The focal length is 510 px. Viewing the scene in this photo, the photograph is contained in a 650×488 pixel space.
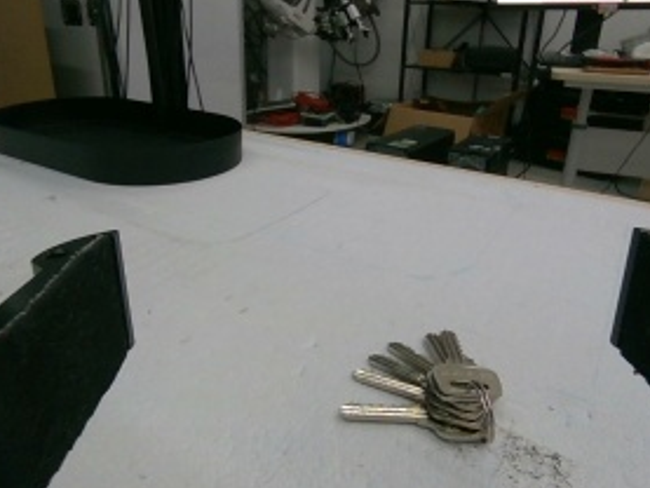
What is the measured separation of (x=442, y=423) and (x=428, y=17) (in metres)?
3.25

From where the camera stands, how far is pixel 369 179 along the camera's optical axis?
0.42 meters

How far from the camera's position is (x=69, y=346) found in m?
0.07

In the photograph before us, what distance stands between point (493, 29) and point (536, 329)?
10.092ft

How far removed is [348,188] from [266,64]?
289.5 cm

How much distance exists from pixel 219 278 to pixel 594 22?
5.548 feet

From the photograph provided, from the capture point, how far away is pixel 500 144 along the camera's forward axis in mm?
1812

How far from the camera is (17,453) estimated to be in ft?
0.20

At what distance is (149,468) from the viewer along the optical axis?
0.16 meters

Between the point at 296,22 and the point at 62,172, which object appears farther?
the point at 296,22

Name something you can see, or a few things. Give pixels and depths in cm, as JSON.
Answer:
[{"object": "keys", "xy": [435, 392], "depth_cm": 18.3}]

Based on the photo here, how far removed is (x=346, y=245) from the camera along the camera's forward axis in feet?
1.02

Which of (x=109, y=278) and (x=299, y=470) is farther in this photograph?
(x=299, y=470)

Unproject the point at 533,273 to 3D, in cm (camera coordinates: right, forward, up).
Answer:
(11.5, 28.3, -1.6)

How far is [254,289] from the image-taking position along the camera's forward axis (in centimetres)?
26.2

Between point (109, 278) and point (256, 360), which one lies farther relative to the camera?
point (256, 360)

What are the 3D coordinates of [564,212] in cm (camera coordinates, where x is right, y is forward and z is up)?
(17.1, 36.6, 2.3)

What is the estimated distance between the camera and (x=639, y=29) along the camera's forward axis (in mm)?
1616
